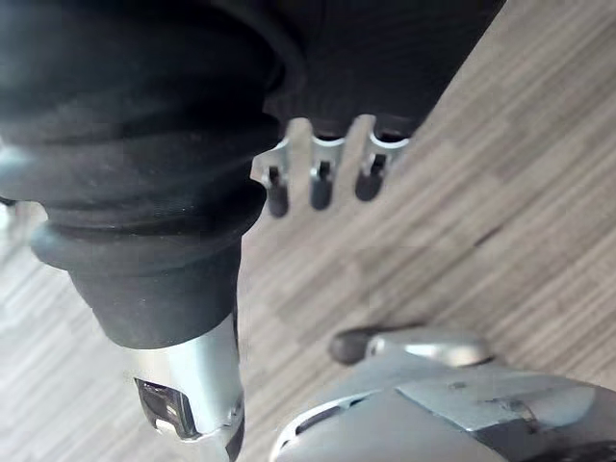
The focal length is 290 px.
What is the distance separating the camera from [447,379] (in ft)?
0.529

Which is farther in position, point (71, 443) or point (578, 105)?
point (71, 443)

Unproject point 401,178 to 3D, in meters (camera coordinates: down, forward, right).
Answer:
(-0.128, 0.574, 0.200)

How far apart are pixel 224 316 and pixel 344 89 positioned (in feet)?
0.225

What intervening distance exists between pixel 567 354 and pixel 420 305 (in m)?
0.222

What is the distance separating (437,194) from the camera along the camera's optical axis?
55.0 centimetres

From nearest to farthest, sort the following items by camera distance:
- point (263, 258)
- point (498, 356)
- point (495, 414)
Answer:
point (495, 414) → point (498, 356) → point (263, 258)

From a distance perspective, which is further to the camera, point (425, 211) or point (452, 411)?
point (425, 211)

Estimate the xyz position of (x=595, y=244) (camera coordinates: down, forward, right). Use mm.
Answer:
(2, 467, 479)

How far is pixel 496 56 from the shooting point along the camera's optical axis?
576mm

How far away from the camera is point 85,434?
65.8 cm

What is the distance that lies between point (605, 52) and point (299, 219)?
2.170ft

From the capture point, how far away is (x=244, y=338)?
59.7 cm

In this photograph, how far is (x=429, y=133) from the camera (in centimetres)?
57.8

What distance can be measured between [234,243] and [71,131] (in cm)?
3.4

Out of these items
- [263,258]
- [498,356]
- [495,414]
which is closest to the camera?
[495,414]

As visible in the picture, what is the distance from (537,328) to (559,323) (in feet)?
0.108

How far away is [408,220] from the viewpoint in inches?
21.80

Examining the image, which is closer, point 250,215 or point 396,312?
point 250,215

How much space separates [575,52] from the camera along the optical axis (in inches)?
21.19

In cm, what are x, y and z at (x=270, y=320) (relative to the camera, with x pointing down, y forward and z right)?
(15.7, 58.7, -6.0)

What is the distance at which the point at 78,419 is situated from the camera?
672 mm

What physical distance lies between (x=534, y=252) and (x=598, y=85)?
34.3 cm
